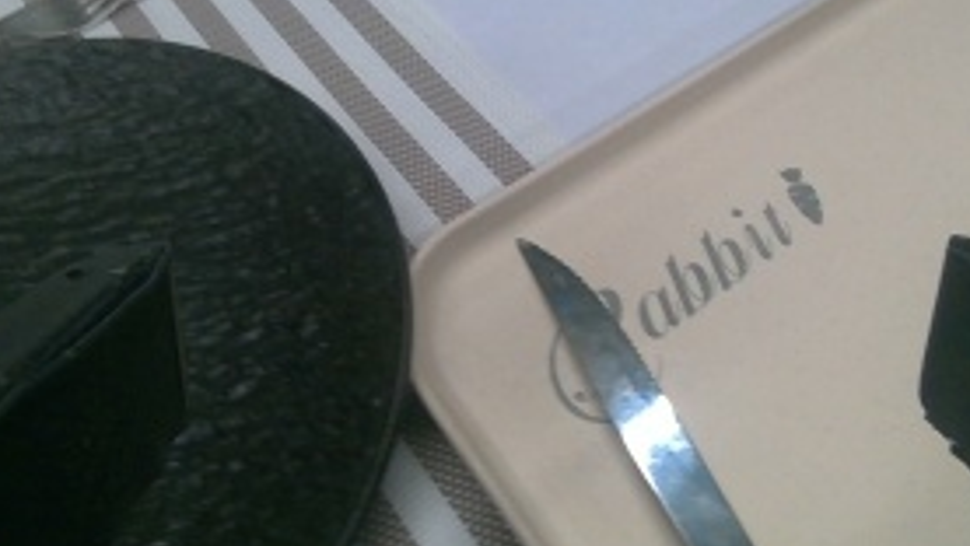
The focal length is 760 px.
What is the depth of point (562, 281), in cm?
21.1
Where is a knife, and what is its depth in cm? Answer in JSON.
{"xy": [642, 432], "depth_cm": 18.7}
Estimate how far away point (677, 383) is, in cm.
19.5
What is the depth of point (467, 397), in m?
0.19
